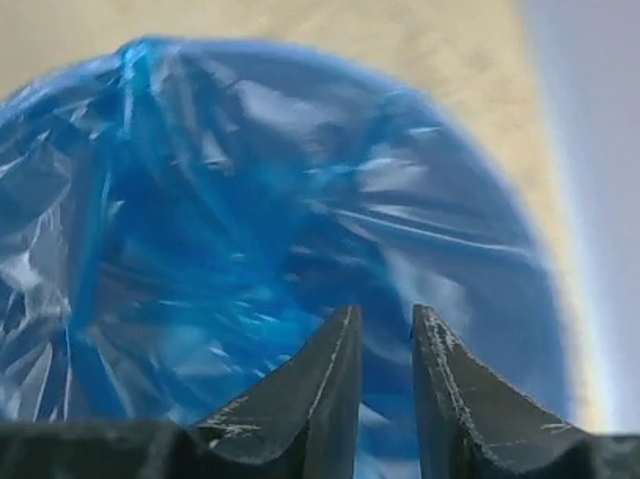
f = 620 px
Quick one: depth of the surface at [87, 335]?
263 millimetres
Measure the straight-line distance from the surface at [87, 335] to the surface at [587, 127].
525 millimetres
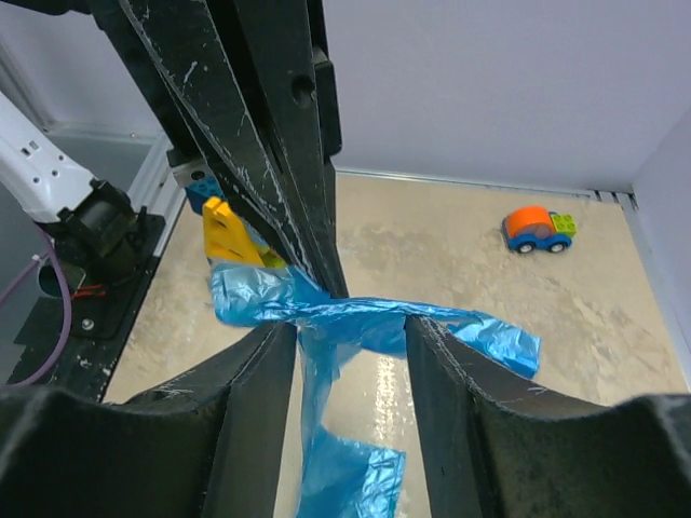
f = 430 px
Quick one: depth of the surface at [282, 194]?
146 millimetres
Measure the straight-line distance from the surface at [554, 132] to the surface at [191, 195].
557 millimetres
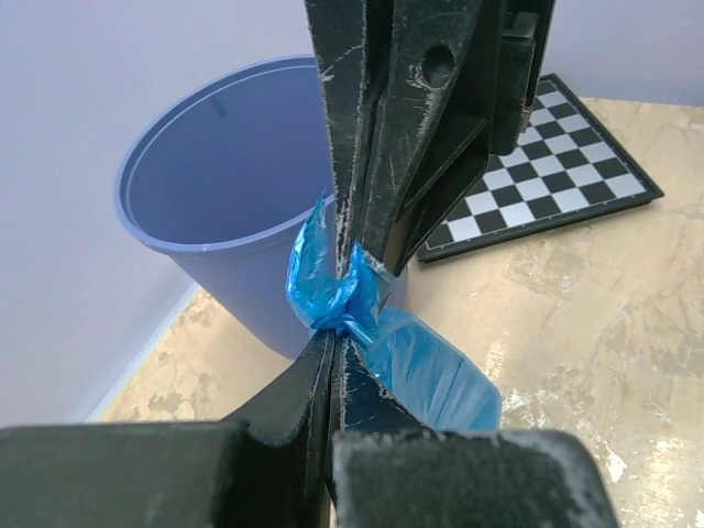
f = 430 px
Quick one: depth of the surface at [432, 98]?
108 millimetres
Measure the straight-line distance from the surface at [425, 508] to the surface at [172, 119].
462 millimetres
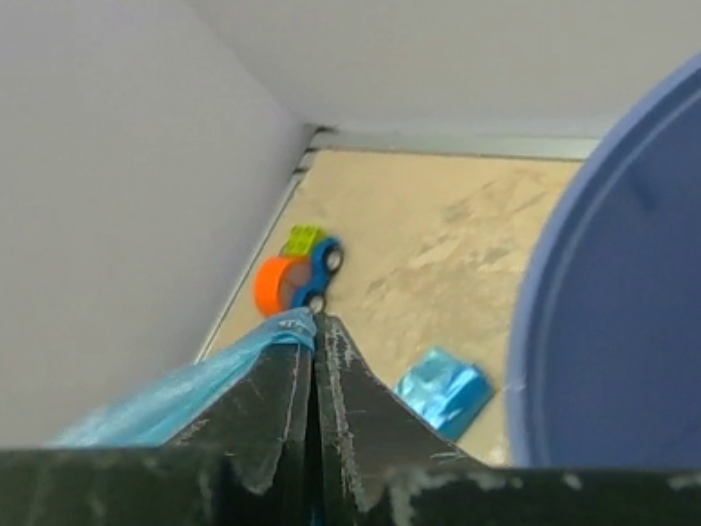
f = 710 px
Quick one: depth of the surface at [432, 250]?
633 millimetres
Measure the straight-line distance from the surface at [411, 98] to the surface at [40, 122].
353 millimetres
